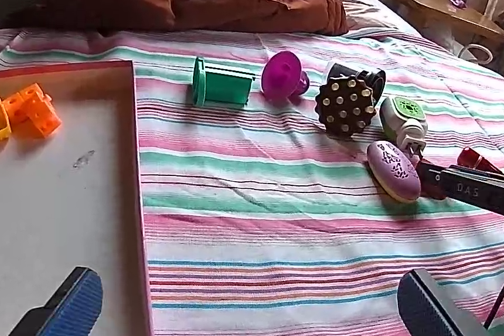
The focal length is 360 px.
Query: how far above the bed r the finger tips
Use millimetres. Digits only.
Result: 92
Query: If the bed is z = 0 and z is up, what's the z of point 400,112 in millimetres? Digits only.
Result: 34
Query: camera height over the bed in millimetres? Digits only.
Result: 204
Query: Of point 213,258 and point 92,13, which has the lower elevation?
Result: point 213,258
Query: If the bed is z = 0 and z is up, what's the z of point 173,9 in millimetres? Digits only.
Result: 34
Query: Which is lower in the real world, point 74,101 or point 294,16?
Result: point 74,101
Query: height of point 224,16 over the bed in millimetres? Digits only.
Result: 28
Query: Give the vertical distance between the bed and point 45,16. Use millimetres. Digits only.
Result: 22
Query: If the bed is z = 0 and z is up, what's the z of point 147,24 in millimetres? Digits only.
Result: 17
